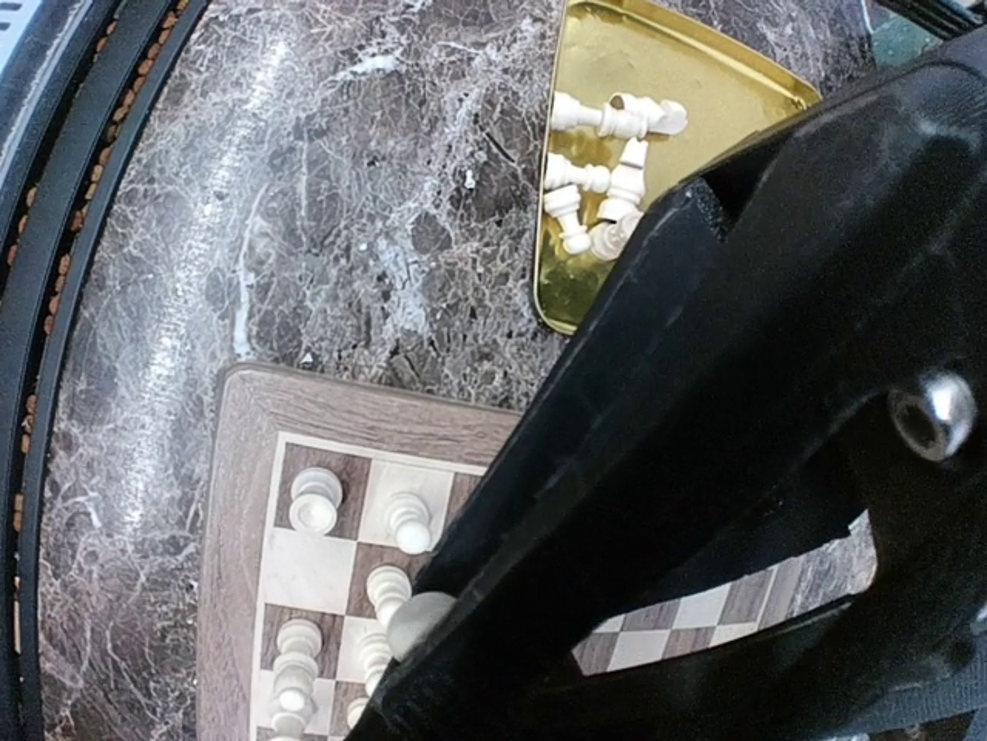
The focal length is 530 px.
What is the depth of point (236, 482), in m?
0.165
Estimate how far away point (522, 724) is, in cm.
6.0
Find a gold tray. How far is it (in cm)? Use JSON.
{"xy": [636, 47], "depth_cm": 22.1}
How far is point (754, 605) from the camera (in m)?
0.230
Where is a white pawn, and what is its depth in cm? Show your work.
Position in the image: (560, 201)
Opposite edges: (557, 188), (579, 253)
Size in pixels = sqrt((579 - 557)^2 + (253 - 188)^2) = 69 px
Actual size: about 2.8 cm
Depth = focal length * actual size / size in pixels = 530 * 2.8 / 69 = 21.5 cm
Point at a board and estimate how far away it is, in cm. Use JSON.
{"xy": [389, 440], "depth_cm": 17.8}
